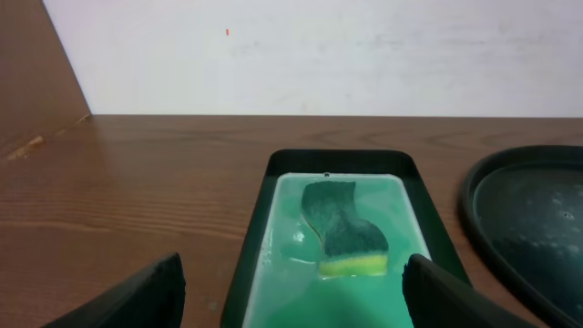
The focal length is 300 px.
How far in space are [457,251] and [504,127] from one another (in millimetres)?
349

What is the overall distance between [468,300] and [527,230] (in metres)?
0.332

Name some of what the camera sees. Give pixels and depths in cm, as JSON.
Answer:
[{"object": "teal dish", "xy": [258, 227], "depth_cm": 33.1}, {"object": "sponge", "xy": [342, 231], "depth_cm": 28.7}]

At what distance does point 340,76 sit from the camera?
0.556m

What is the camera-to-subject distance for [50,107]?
0.585m

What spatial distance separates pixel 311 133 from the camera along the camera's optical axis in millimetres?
543

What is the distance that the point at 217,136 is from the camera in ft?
1.817

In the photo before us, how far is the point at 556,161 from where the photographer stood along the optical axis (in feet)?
1.368

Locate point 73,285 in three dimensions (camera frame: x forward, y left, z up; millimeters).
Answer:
(287, 217, -119)

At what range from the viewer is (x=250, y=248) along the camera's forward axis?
0.303m

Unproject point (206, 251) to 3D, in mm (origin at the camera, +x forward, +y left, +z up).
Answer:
(319, 94, -93)

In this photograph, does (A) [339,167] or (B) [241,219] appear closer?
(B) [241,219]

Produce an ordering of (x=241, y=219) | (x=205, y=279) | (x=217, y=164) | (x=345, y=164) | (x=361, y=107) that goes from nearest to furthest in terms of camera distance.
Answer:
(x=205, y=279), (x=241, y=219), (x=345, y=164), (x=217, y=164), (x=361, y=107)

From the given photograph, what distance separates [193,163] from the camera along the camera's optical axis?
1.563ft

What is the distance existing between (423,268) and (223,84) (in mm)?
566

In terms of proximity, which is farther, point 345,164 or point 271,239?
point 345,164

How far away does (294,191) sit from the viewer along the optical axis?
0.391 m

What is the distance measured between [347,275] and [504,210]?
21.4 cm
